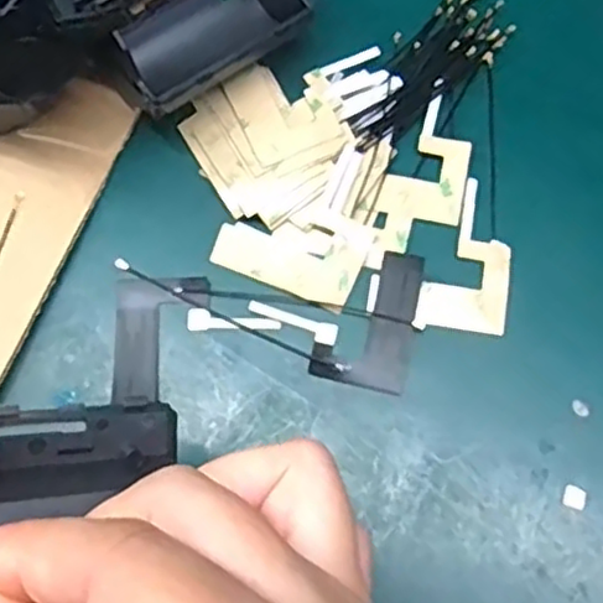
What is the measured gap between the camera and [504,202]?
0.848 feet

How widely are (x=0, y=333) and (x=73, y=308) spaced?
2.3 centimetres

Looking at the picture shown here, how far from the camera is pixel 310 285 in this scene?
250 mm

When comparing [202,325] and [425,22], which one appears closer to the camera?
[202,325]

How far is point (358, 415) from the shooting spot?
0.793 ft

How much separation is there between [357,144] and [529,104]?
6.2 cm

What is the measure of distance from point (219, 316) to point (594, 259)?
0.396 ft

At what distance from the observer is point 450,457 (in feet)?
0.78

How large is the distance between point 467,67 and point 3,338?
17.6 centimetres

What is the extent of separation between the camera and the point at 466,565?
230 millimetres

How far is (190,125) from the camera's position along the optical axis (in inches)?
10.49

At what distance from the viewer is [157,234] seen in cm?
25.8

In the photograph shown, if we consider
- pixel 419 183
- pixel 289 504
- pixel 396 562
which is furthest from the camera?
pixel 419 183

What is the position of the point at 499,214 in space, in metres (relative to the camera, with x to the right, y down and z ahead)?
(0.064, -0.028, 0.257)

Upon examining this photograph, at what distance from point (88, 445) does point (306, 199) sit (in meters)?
0.11

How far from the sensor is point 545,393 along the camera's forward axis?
0.24 m

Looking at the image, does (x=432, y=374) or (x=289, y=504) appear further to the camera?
(x=432, y=374)

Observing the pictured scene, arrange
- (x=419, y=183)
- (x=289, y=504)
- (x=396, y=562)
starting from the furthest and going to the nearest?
(x=419, y=183)
(x=396, y=562)
(x=289, y=504)

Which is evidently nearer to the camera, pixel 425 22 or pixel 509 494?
pixel 509 494

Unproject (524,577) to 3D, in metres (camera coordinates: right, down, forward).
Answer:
(0.063, 0.078, 0.229)

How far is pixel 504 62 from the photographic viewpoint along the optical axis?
0.27m

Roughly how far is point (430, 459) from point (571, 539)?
0.04m

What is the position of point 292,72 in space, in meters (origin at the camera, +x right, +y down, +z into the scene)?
(-0.003, -0.077, 0.264)
